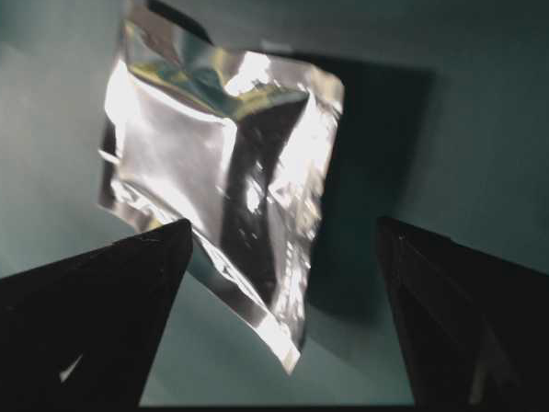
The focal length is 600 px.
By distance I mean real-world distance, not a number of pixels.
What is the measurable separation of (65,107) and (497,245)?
1.024 ft

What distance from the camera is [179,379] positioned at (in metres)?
0.34

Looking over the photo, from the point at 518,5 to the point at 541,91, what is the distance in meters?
0.03

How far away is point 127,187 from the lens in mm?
328

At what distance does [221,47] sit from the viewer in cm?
27.5

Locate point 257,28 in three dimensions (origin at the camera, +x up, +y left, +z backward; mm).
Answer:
(76, 7, -255)

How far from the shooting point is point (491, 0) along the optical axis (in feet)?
0.59

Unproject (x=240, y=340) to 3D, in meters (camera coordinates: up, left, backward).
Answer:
(-0.066, 0.017, -0.292)

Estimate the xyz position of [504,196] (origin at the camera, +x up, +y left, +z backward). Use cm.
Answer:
(0.3, -7.0, -18.3)

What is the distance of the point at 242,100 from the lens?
0.25m

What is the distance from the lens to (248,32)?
26.0 centimetres

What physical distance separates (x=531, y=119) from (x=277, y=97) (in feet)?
0.32

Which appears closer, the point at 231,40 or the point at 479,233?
the point at 479,233

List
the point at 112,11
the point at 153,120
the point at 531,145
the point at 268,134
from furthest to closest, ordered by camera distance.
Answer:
the point at 112,11 → the point at 153,120 → the point at 268,134 → the point at 531,145

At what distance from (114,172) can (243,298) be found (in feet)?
0.41

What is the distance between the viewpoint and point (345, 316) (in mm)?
238

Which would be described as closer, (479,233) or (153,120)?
(479,233)

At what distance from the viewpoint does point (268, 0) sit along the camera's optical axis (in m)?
0.25

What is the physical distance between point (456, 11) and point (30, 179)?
1.230 feet

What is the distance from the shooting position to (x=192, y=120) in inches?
10.66

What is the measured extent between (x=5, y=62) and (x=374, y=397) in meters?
0.40

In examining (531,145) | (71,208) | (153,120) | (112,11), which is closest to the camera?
(531,145)
